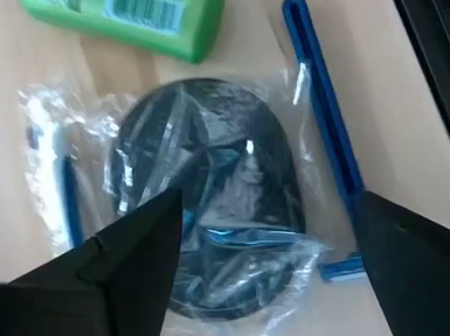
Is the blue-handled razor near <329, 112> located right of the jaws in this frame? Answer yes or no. yes
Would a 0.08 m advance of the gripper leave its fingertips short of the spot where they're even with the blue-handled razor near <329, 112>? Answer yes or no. no
